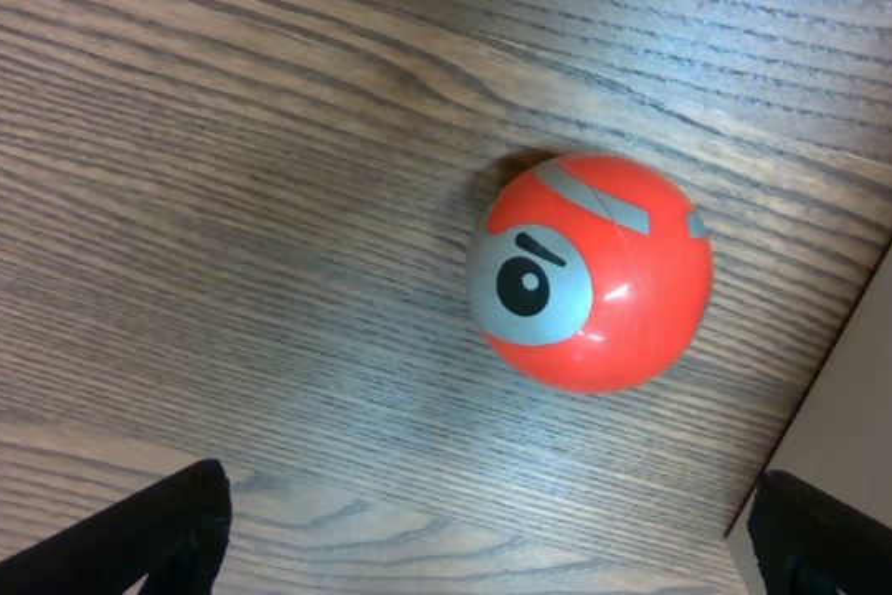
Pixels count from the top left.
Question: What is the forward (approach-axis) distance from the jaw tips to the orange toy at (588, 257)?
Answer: The forward distance from the fingertips along the approach axis to the orange toy at (588, 257) is 0.029m.

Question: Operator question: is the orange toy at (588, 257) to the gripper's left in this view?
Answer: nope

